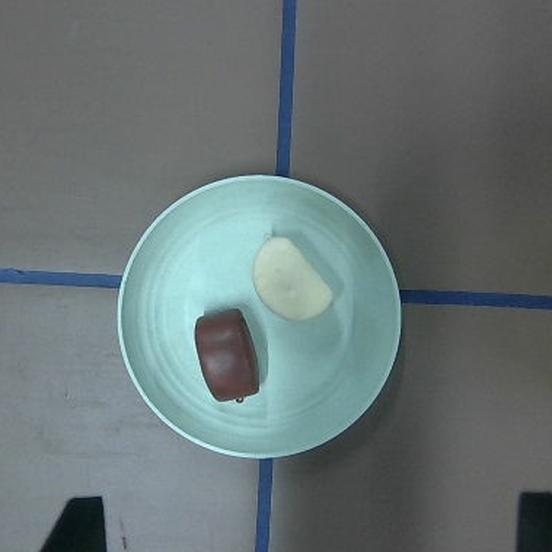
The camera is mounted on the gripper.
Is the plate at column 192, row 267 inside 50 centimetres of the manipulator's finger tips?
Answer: yep
